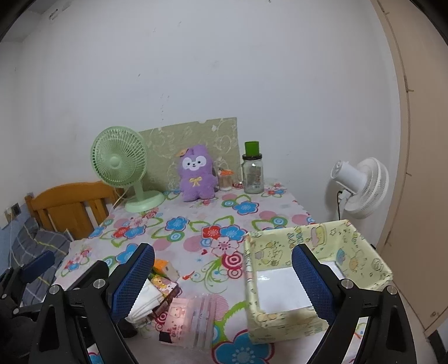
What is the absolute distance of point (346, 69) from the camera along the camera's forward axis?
2.059 ft

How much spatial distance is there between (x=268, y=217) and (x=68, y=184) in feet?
3.318

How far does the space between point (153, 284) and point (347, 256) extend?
1.151 ft

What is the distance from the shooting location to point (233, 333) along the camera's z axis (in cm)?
19.7

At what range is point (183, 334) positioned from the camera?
0.188 m

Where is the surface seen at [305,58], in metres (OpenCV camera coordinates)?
(0.370, -0.573, 0.626)

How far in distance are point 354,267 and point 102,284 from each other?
329mm

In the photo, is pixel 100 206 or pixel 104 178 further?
pixel 100 206

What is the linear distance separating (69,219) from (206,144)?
93.5 cm

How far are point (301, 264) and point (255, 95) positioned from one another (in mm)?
726

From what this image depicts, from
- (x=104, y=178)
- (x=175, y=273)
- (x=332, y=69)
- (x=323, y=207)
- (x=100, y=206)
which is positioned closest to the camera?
(x=175, y=273)

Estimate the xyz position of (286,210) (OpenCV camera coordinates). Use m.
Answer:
(0.194, 0.085, 0.529)

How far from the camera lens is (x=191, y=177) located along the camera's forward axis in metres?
0.656

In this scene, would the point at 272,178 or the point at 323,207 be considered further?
the point at 323,207

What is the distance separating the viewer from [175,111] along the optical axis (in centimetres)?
69.5

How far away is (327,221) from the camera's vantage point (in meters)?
0.899

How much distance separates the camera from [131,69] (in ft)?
1.998

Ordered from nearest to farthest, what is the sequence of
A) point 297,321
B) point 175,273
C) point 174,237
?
point 297,321, point 175,273, point 174,237

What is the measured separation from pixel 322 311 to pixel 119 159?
60.7cm

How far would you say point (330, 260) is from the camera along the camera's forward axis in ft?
0.954

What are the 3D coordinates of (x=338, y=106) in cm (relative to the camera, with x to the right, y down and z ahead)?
(55.8, -38.2, 69.8)

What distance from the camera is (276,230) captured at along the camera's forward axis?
0.280m

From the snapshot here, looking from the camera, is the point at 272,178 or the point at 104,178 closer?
the point at 104,178
